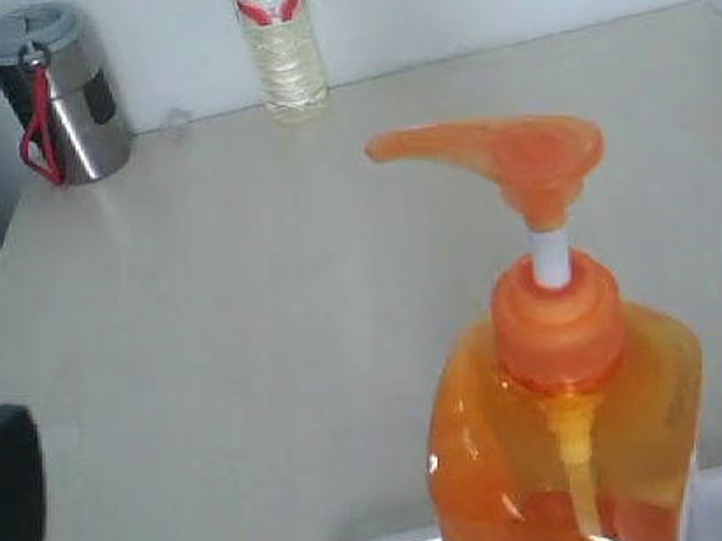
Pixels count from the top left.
camera depth of the surface at 629,324: 0.255m
depth at the surface at 592,510: 0.239m
lens-to-surface at 715,248 distance: 0.584m
nearer the camera, the surface at 206,327 or the surface at 619,389: The surface at 619,389
